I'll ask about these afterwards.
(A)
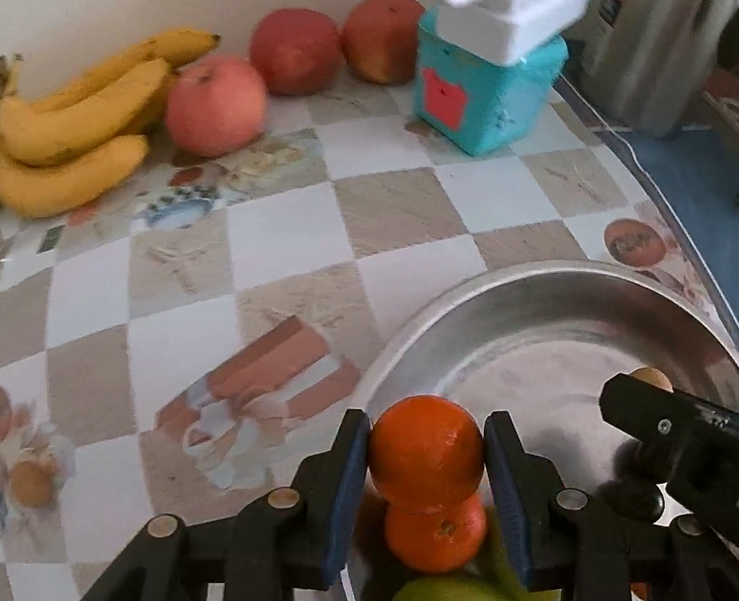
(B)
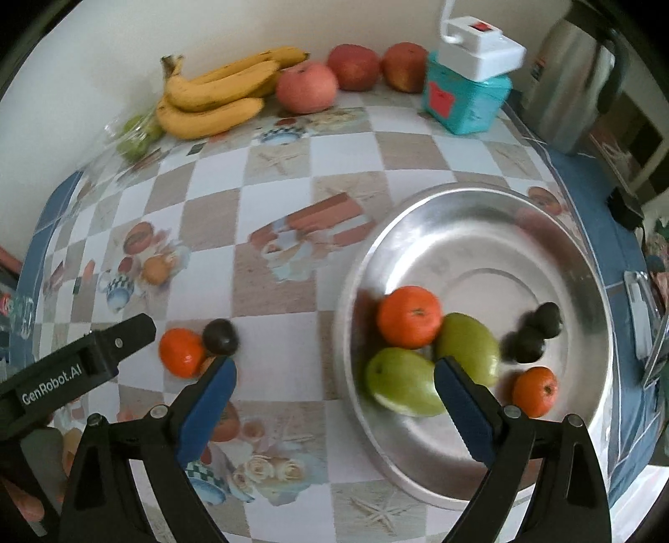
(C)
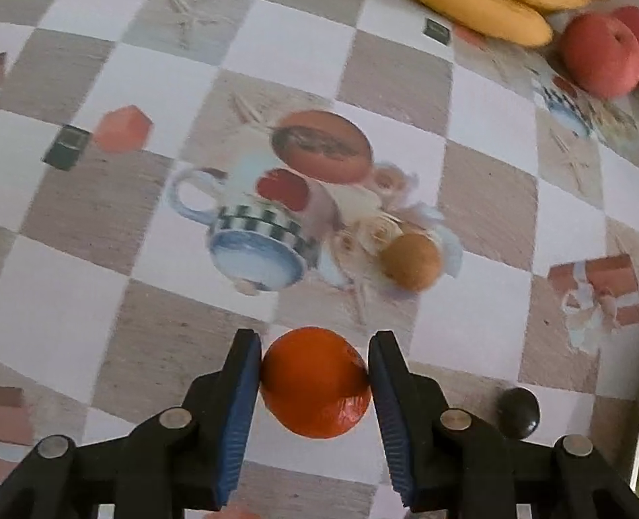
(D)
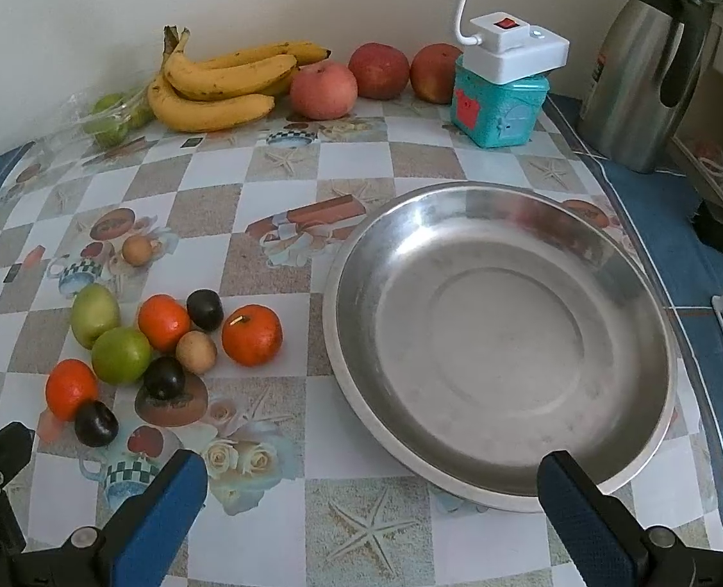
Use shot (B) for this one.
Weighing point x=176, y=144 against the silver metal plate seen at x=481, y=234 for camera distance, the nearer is the silver metal plate seen at x=481, y=234.
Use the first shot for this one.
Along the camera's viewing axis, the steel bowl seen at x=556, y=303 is 184 mm out.
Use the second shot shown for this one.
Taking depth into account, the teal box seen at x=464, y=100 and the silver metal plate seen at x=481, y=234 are 144 mm apart.
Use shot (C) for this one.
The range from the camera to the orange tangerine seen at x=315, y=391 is 110 mm.
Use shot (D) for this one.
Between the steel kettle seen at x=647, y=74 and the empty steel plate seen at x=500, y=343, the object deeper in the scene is the steel kettle.
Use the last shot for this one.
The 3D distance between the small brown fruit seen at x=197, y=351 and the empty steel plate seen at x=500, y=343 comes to 185 mm.
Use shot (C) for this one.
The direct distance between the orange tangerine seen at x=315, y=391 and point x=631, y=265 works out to 249 mm.
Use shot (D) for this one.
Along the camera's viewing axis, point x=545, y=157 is 368 mm out.
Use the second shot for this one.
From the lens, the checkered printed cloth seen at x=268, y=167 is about 220 mm away.
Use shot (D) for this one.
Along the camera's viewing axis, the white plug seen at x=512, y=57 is 276 mm out.
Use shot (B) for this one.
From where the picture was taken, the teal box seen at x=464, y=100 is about 180 mm away.
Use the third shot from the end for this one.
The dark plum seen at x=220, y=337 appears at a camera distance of 154 mm.
